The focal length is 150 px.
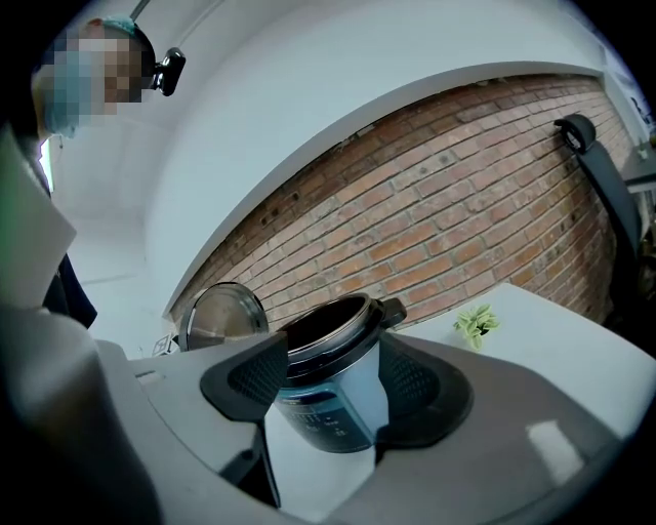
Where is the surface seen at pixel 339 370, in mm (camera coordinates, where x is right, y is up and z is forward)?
(12, -130, 157)

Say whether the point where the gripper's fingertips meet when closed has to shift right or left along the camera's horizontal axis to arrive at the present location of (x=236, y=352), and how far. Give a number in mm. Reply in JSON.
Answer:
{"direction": "left", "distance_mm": 34}

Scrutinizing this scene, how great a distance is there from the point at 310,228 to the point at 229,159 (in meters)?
0.475

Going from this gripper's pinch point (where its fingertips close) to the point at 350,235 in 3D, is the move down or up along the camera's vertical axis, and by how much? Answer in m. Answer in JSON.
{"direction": "up", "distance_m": 0.135}

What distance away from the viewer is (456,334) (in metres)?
0.307

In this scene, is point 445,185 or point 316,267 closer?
point 445,185

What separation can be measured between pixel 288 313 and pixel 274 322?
4.61 inches

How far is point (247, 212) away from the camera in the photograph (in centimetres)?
62.5

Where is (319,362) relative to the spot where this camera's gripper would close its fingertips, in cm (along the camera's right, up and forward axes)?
(-0.5, -7.0, 5.7)

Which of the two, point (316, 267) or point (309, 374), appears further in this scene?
point (316, 267)

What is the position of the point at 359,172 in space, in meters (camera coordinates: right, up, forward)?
(0.104, 0.301, 0.496)

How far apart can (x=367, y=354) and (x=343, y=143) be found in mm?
642

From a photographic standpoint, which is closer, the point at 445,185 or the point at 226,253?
the point at 445,185

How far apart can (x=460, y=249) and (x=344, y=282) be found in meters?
0.404

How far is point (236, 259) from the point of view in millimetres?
770

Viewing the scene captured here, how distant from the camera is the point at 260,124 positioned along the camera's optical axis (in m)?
0.455

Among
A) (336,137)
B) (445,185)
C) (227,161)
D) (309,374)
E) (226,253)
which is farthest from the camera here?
(226,253)

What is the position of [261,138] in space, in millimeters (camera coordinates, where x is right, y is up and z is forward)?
(-248, 441, 458)

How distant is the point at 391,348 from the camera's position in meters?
0.079

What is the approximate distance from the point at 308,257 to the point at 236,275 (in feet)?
1.577

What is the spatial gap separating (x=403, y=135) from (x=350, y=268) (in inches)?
19.98

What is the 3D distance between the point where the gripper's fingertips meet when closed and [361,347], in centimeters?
9.5

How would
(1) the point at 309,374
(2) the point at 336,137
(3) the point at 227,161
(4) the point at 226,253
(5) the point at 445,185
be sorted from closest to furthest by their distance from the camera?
1. (1) the point at 309,374
2. (5) the point at 445,185
3. (2) the point at 336,137
4. (3) the point at 227,161
5. (4) the point at 226,253

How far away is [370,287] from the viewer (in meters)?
0.522

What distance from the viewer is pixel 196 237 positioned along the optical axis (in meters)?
0.676

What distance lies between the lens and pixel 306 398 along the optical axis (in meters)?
0.142

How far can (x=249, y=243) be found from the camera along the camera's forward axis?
0.717 m
